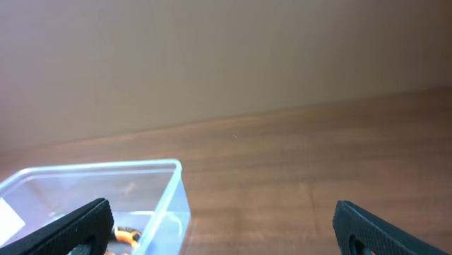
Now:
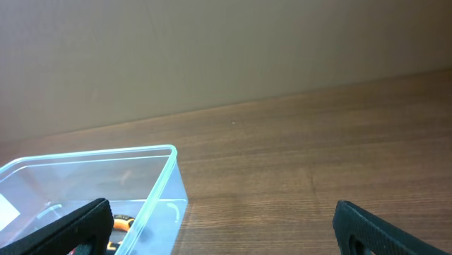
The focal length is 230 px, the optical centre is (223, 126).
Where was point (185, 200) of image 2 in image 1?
[188, 214]
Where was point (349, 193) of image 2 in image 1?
hidden
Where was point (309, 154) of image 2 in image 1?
[309, 170]
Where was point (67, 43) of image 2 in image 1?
[74, 56]
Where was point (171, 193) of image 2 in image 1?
[176, 206]
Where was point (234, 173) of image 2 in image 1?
[236, 187]
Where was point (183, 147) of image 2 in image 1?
[184, 160]
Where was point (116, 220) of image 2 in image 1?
[119, 231]
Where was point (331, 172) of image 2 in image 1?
[330, 188]
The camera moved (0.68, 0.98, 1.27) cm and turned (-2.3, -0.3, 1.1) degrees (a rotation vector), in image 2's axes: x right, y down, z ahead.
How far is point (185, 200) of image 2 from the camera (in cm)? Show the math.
Same point in image 1: (188, 214)
Lens distortion: small
Corrected for the turn = (188, 214) rotated by (2.3, 0.3, -1.1) degrees = (191, 204)
Disparity in x = 191 - 185 = 6 px, too small to triangulate
Depth by eye ≈ 34.2 cm
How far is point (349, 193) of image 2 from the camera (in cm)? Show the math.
Same point in image 1: hidden, so can't triangulate
Depth by eye ≈ 30.3 cm
